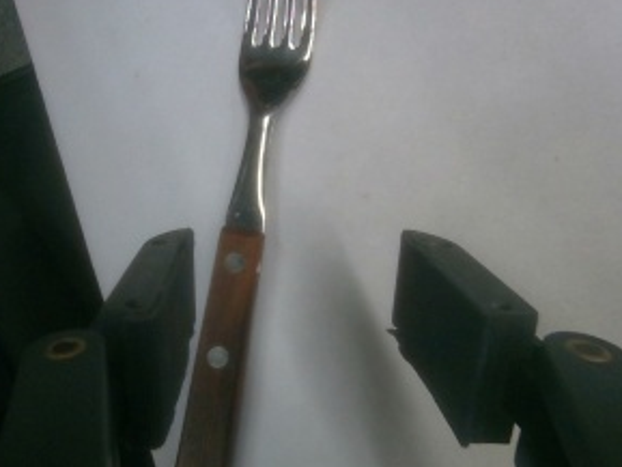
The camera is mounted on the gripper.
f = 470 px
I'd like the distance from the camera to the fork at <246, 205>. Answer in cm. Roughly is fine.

Approximately 15 cm.

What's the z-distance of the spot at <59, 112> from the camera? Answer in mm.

About 156 mm.

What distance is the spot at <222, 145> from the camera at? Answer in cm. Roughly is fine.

15 cm.

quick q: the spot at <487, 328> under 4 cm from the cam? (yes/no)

no

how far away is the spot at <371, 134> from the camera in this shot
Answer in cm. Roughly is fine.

Its depth is about 15 cm.

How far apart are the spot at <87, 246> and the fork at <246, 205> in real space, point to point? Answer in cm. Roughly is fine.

Around 5 cm.

